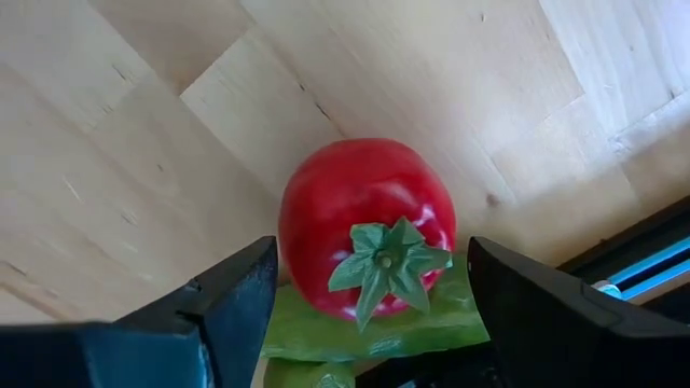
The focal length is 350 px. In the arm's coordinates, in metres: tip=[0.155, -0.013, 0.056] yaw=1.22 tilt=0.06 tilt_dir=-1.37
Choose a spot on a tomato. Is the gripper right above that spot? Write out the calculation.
Tomato: at (367, 237)
Where the gripper would land: (378, 253)
Offset right in the image ≈ -0.004 m
Offset up in the image ≈ 0.005 m
Image right, in the arm's axes = (cos(yaw), sin(yaw)) = (cos(1.22), sin(1.22)) = (0.344, 0.939)
Image up, in the arm's axes = (-sin(yaw), cos(yaw)) = (-0.939, 0.344)
Move = offset right × image right + offset up × image up = -0.004 × (0.344, 0.939) + 0.005 × (-0.939, 0.344) = (-0.006, -0.002) m
Target = tip + move = (0.155, -0.013) + (-0.006, -0.002) = (0.149, -0.015) m
Length of the move = √((-0.006)² + (-0.002)²) = 0.006 m
Lined up (within 0.02 m)? 0.006 < 0.02, so yes
